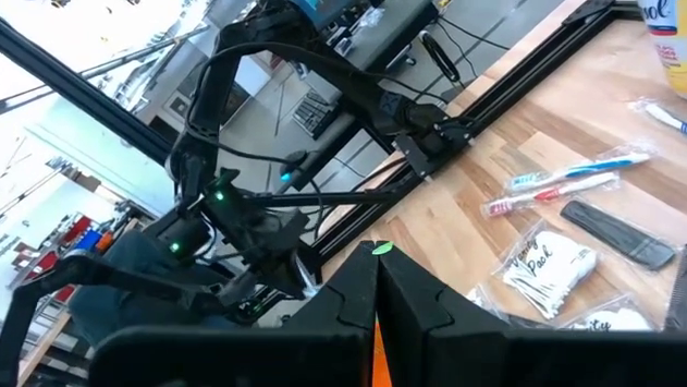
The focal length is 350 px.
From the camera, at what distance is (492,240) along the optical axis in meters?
0.508

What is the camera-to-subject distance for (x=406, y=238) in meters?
0.644

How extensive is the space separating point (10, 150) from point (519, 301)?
4891 millimetres

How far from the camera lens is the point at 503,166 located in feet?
1.909

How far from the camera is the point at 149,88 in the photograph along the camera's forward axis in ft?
14.819

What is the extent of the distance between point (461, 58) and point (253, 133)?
110.07 inches

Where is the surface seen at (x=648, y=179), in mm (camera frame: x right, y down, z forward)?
(351, -16, 405)

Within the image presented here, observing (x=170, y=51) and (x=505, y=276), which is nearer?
(x=505, y=276)

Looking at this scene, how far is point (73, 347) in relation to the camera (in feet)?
9.521

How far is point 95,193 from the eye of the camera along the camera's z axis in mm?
4435

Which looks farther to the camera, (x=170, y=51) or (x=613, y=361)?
(x=170, y=51)

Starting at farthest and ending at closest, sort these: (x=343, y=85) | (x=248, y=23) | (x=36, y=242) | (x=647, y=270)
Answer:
(x=36, y=242) → (x=343, y=85) → (x=248, y=23) → (x=647, y=270)

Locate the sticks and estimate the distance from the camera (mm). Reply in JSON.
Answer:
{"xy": [569, 183], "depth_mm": 468}

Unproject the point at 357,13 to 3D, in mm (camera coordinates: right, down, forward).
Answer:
(52, -661, 1299)

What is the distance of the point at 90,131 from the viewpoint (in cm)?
355.4

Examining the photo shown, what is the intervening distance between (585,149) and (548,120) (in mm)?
103

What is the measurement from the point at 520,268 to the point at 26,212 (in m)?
5.536

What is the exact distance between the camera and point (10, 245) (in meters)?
4.223
